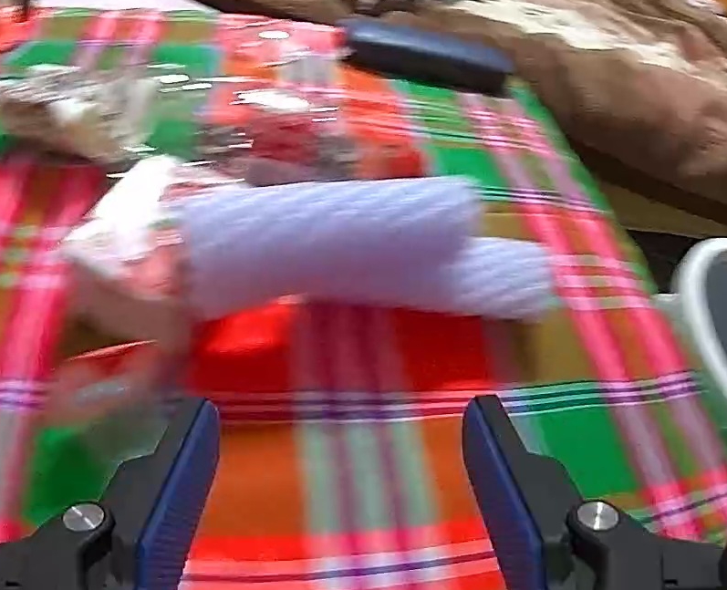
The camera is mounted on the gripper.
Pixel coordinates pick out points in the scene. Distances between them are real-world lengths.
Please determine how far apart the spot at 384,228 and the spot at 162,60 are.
Around 261 millimetres.
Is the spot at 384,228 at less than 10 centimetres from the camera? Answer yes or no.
No.
